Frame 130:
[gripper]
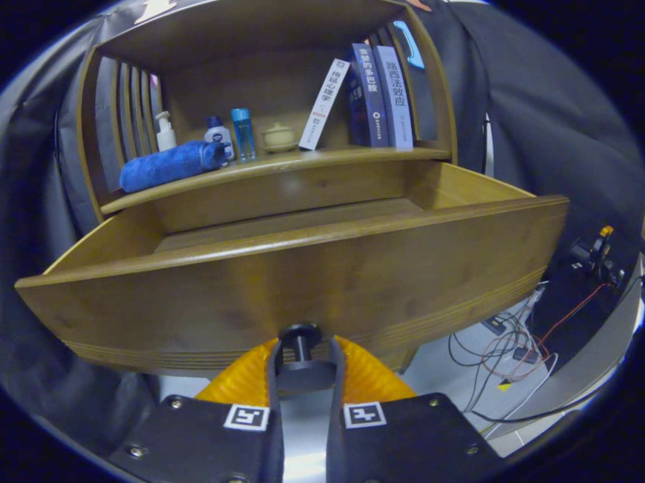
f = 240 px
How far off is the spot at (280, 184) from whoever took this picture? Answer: 0.409m.
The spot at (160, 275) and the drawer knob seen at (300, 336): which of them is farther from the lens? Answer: The drawer knob seen at (300, 336).
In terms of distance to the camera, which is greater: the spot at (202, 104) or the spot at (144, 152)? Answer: The spot at (202, 104).
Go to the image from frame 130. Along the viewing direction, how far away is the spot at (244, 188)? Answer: 0.402m.
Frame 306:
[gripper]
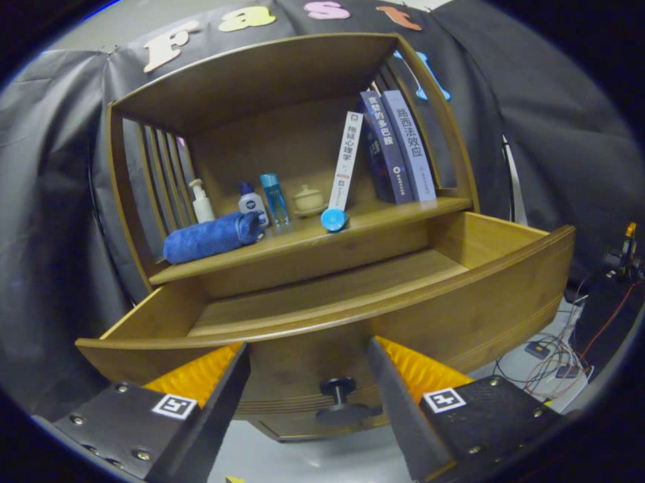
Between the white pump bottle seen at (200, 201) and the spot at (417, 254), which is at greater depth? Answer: The white pump bottle seen at (200, 201).
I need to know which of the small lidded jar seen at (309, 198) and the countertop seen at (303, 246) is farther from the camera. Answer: The small lidded jar.
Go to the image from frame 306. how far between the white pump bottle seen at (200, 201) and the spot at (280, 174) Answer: 0.232m.
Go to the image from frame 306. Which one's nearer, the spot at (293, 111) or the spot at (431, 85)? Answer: The spot at (431, 85).
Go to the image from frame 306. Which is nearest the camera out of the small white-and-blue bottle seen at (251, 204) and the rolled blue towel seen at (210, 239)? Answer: The rolled blue towel.
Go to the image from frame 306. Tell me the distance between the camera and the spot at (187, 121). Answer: 0.481m.
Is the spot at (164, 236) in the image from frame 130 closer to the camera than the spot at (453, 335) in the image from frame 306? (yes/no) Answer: No.
